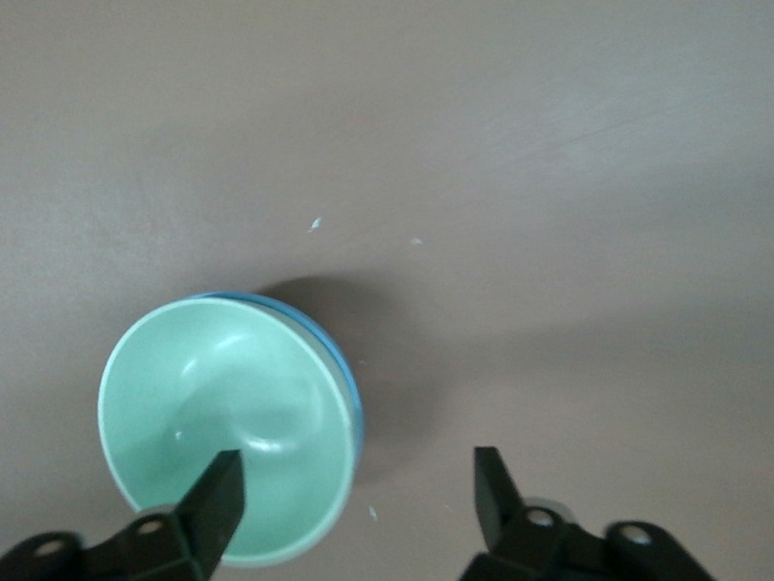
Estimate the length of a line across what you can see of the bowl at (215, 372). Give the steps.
Physical size ~ 13.3 cm
Edge pixels: (114, 349), (350, 489)
Size in pixels = sqrt((350 - 114)**2 + (489 - 349)**2) = 274 px
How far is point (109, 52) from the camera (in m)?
0.266
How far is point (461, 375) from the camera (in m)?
0.286
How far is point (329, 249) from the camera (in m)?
0.278
